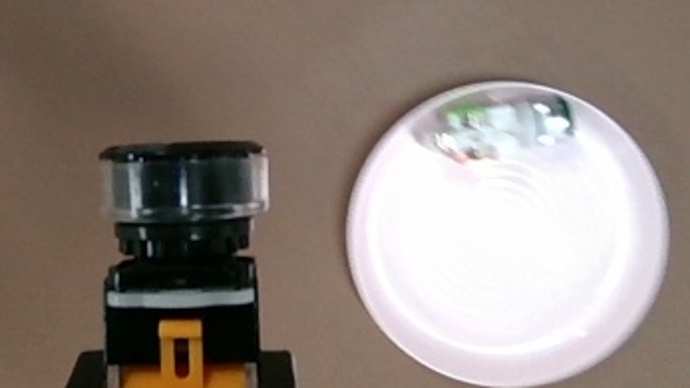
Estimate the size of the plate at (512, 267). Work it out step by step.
True size ≈ 18.8 cm
Edges: (348, 234), (667, 234)
Size in pixels = 667 - 348 = 319 px
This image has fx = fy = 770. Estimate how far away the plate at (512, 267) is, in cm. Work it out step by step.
Depth = focal length * true size / size in pixels = 770 * 18.8 / 319 = 45.4 cm
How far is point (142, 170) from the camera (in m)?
0.141
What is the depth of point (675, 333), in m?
0.470
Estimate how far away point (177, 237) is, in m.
0.141
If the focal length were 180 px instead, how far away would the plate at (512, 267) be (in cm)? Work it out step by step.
Depth = focal length * true size / size in pixels = 180 * 18.8 / 319 = 10.6 cm
